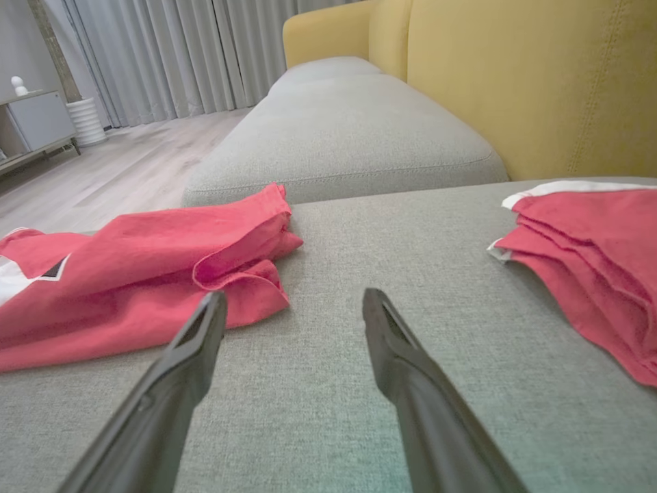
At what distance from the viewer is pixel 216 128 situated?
2.700 metres

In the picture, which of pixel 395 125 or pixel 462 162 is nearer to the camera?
pixel 462 162

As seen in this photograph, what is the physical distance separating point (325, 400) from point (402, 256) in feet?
0.413

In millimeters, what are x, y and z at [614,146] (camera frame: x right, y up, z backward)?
(357, 124, -460)

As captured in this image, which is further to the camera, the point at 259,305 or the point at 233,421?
the point at 259,305

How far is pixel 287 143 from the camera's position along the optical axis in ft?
2.042

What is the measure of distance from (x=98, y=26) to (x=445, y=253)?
161.89 inches

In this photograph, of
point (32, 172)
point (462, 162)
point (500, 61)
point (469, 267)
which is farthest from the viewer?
point (32, 172)

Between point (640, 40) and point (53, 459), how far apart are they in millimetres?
627

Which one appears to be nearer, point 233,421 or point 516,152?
point 233,421

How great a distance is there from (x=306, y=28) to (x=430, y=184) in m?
2.488

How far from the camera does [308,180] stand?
1.794 feet

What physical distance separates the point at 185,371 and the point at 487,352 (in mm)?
146

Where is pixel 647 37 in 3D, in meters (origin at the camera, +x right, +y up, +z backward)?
(0.346, 0.227, -0.399)

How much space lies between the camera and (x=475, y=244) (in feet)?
0.827

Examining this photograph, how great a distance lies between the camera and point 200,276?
191 millimetres

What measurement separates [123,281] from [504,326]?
0.698 ft

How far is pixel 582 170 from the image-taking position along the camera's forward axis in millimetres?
487

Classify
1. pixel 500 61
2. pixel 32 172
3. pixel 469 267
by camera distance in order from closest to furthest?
pixel 469 267
pixel 500 61
pixel 32 172

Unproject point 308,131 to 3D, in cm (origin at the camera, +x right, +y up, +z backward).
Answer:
(-3.9, 22.1, -66.6)

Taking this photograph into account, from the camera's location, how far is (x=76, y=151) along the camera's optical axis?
8.284 ft

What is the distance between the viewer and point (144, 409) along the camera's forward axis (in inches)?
2.38

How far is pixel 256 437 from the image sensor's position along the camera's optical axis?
134 millimetres
